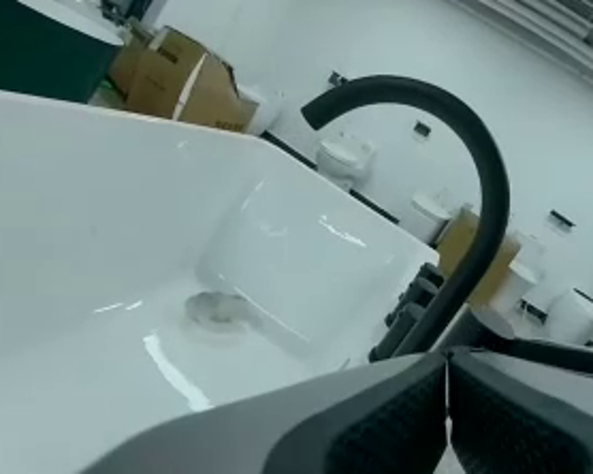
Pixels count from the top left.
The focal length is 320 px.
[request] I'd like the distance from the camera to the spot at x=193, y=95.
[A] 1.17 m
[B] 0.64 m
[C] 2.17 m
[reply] C
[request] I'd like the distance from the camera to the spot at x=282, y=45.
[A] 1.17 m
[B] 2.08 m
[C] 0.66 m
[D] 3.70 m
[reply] D
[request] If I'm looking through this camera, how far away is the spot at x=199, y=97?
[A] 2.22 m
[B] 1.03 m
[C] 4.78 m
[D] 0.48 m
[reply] A
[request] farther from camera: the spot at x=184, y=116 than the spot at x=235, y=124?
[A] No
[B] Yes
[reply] A
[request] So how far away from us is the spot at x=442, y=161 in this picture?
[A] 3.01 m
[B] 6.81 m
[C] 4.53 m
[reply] A
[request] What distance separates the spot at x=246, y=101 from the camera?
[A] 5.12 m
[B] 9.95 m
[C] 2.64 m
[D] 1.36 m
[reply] C
